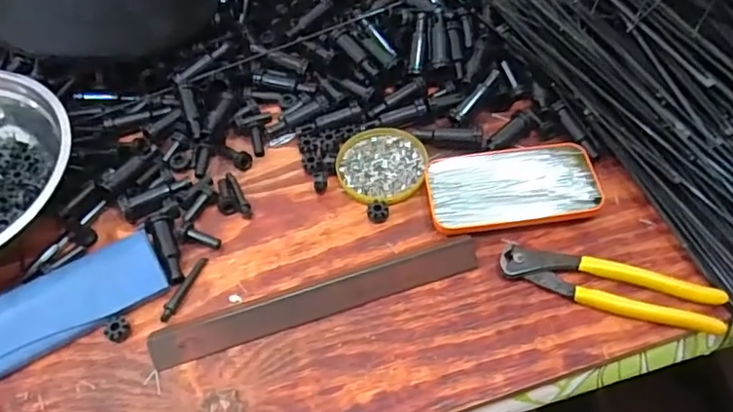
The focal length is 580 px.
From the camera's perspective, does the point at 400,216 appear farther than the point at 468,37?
No

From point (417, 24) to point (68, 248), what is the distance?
40.1 centimetres

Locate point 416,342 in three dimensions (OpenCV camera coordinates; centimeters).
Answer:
(3.8, 10.5, 44.8)

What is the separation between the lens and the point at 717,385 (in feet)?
3.44

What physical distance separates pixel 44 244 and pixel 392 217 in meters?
0.32

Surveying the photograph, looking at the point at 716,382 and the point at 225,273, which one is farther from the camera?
the point at 716,382

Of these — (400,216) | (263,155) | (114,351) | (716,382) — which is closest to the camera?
(114,351)

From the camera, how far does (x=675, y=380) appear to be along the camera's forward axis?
42.48 inches

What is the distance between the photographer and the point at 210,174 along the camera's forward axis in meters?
0.56

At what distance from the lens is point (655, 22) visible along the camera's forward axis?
1.839 ft

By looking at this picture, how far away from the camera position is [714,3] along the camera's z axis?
0.55 m

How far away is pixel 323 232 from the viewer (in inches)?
20.29

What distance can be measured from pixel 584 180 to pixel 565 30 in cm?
17.6

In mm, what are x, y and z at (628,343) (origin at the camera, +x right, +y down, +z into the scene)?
(195, 102, 434)

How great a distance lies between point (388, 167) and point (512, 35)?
0.651 feet

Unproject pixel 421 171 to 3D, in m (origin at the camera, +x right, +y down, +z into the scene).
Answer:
(0.051, -0.031, 0.537)

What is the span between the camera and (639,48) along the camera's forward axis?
1.856 ft

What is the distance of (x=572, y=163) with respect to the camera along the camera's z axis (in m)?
0.53

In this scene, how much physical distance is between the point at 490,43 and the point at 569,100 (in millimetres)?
110

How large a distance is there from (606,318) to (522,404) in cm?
9.3

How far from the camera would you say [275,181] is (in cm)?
55.7

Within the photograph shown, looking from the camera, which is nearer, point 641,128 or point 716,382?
point 641,128

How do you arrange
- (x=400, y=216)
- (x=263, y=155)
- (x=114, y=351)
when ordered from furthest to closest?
(x=263, y=155) → (x=400, y=216) → (x=114, y=351)
